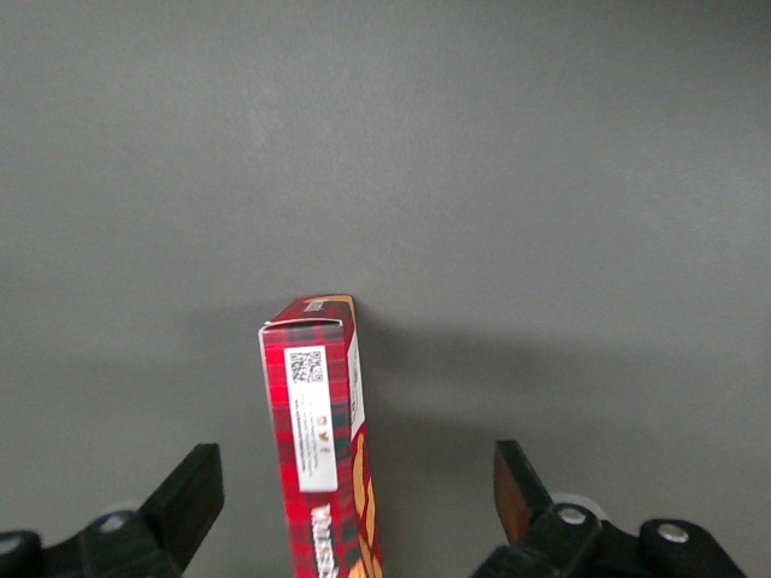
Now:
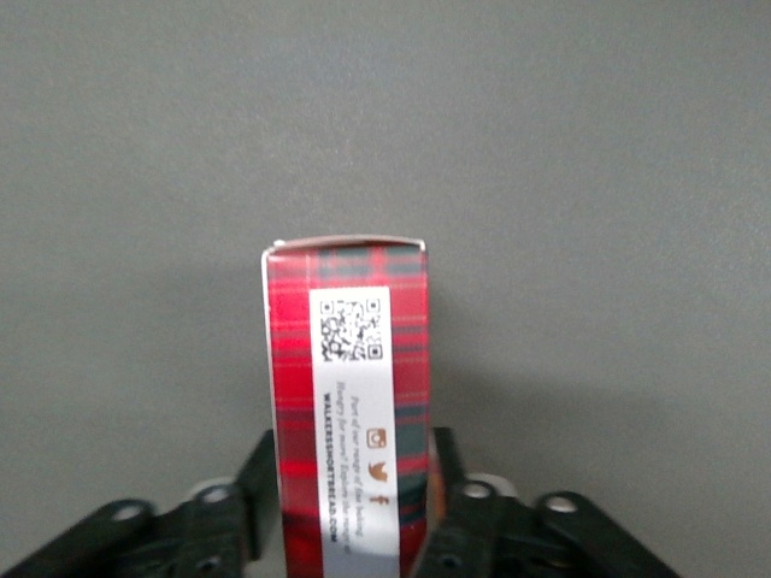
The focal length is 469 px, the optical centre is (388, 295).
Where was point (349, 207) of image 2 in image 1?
[315, 265]
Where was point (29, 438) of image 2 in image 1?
[118, 421]
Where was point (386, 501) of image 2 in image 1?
[328, 451]
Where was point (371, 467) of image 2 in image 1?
[320, 435]
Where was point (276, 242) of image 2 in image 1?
[269, 289]
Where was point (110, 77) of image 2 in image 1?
[151, 185]
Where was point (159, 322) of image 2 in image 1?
[196, 344]
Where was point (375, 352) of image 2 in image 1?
[319, 378]
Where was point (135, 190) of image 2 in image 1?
[174, 259]
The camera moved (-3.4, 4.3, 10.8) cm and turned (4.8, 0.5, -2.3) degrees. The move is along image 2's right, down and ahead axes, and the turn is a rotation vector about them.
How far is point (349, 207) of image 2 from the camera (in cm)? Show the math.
Match in image 1: (315, 265)
Lens distortion: small
With the camera's turn undone = (315, 265) rotated by (-4.8, -0.5, 2.3) degrees = (311, 301)
Shift in y = 301 - 207 = 94 px
Pixels from centre = 301 - 295 = 6 px
Depth = (focal length * move down - pixels from centre * move ahead) / shift = (469 * 4.3 - 6 * 10.8) / 94 = (2016.7 - 64.8) / 94 = 1951.9 / 94 = 20.8 cm
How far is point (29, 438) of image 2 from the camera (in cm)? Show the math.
Match in image 1: (118, 421)
Lens distortion: small
With the camera's turn undone = (118, 421) rotated by (-4.8, -0.5, 2.3) degrees = (100, 453)
Shift in x = 100 - 29 = 71 px
Pixels from centre = 100 - 388 = -288 px
Depth = (focal length * move right - pixels from centre * move ahead) / shift = (469 * (-3.4) - (-288) * 10.8) / 71 = (-1594.6 - (-3110.4)) / 71 = 1515.8 / 71 = 21.3 cm
